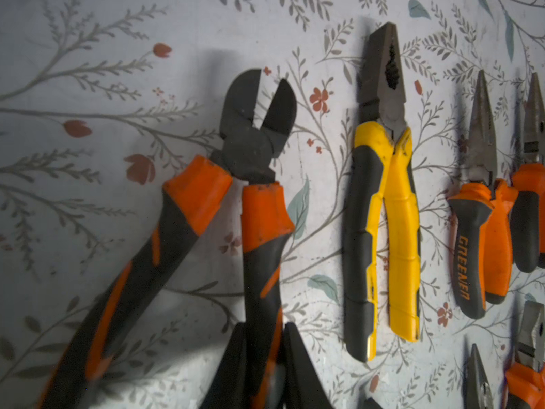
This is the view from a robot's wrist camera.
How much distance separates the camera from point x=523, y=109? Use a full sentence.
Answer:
The distance between the camera and point x=523, y=109 comes out to 22.8 cm.
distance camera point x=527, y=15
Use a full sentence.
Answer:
The distance between the camera and point x=527, y=15 comes out to 22.4 cm.
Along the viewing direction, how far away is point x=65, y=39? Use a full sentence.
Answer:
The range from the camera to point x=65, y=39 is 8.1 cm.
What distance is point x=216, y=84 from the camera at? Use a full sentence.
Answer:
Point x=216, y=84 is at a depth of 10.5 cm.
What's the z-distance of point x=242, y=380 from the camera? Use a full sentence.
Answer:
The distance between the lens and point x=242, y=380 is 6.2 cm.
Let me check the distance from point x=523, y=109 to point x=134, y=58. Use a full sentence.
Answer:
The distance of point x=523, y=109 from point x=134, y=58 is about 32.7 cm.
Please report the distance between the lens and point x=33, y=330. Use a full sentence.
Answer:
The z-distance from the camera to point x=33, y=330 is 7.9 cm.
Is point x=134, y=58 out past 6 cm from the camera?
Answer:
Yes.
